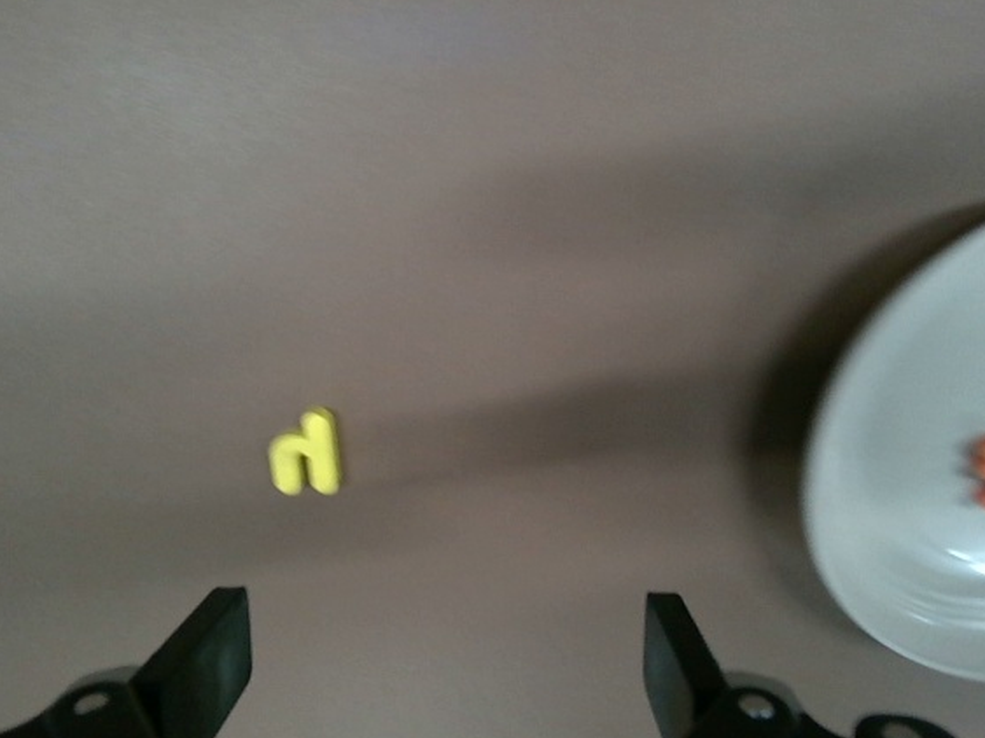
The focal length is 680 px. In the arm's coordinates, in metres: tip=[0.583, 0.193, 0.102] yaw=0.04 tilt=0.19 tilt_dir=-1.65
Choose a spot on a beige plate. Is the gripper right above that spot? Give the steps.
Beige plate: pixel (949, 466)
Going straight down, the gripper lands at: (473, 432)
Error right in the image ≈ 0.186 m
Error up in the image ≈ -0.014 m
Image right, in the arm's axes = (cos(yaw), sin(yaw)) = (cos(0.04), sin(0.04)) = (0.999, 0.040)
Image up, in the arm's axes = (-sin(yaw), cos(yaw)) = (-0.040, 0.999)
Move = error right * image right + error up * image up = 0.186 * (0.999, 0.040) + (-0.014) * (-0.040, 0.999) = (0.186, -0.007) m
Target = tip + move = (0.583, 0.193) + (0.186, -0.007) = (0.769, 0.186) m
Length of the move = sqrt(0.186^2 + (-0.007)^2) = 0.186 m
Lined up (within 0.02 m)? 0.186 >= 0.02, so no
